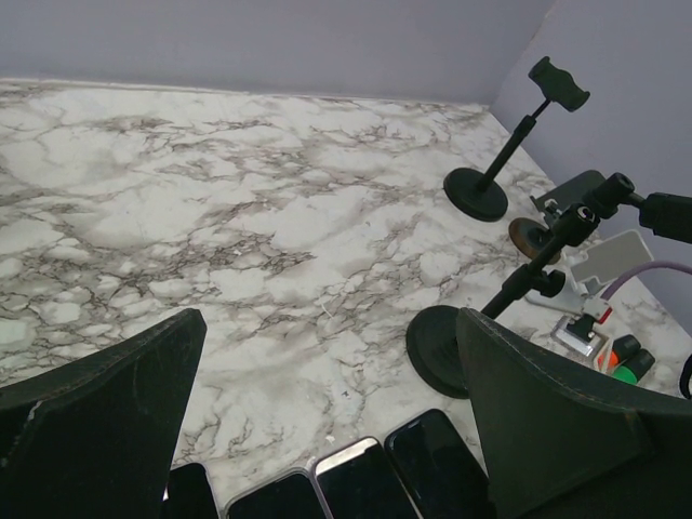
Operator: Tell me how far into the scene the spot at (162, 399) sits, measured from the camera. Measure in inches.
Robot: 4.5 in
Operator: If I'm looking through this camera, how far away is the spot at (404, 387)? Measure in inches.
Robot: 17.4 in
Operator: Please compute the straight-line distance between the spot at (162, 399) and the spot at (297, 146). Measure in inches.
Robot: 21.9 in
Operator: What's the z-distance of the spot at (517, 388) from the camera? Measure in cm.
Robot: 9.8 cm
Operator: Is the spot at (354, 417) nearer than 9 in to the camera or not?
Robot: No
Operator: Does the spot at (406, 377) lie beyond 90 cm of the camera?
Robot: No
